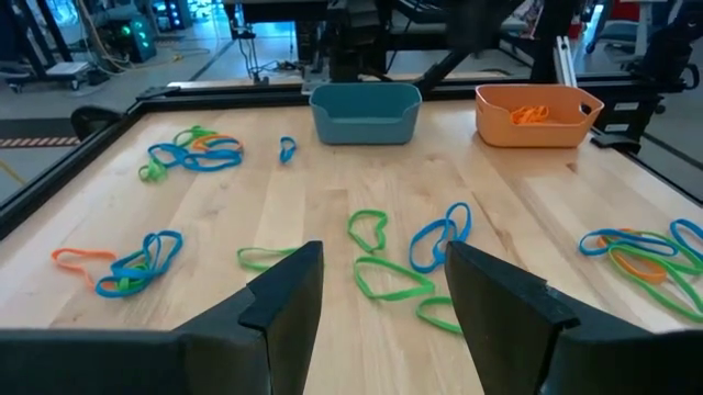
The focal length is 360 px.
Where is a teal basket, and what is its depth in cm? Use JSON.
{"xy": [365, 111], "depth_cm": 56.2}
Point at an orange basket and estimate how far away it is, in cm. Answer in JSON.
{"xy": [560, 131], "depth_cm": 46.8}
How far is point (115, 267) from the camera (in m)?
0.299
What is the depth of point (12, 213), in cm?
36.8
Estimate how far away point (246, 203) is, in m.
0.396
